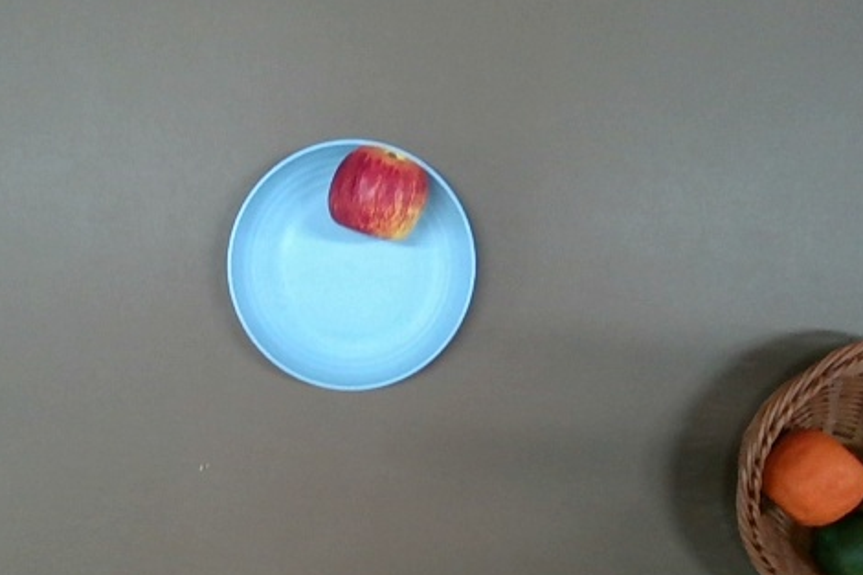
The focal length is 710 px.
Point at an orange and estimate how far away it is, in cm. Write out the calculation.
Location: (812, 476)
Opposite edges: (784, 511), (841, 446)
Size in pixels = √((841 − 784)² + (511 − 446)²) = 86 px
Physical size ≈ 6.5 cm
Depth = focal length × physical size / size in pixels = 710 × 6.5 / 86 = 53.7 cm
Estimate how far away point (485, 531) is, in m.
0.636
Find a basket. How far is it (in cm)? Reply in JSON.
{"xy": [841, 394], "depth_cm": 59.3}
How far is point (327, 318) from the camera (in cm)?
59.5
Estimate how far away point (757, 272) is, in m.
0.595
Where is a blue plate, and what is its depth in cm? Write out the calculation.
Location: (347, 309)
Opposite edges: (228, 265), (474, 265)
Size in pixels = 474 − 228 = 246 px
Physical size ≈ 19.9 cm
Depth = focal length × physical size / size in pixels = 710 × 19.9 / 246 = 57.4 cm
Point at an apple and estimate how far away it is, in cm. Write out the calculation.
Location: (379, 186)
Opposite edges: (333, 176), (425, 207)
Size in pixels = √((425 − 333)² + (207 − 176)²) = 97 px
Physical size ≈ 7.2 cm
Depth = focal length × physical size / size in pixels = 710 × 7.2 / 97 = 52.7 cm
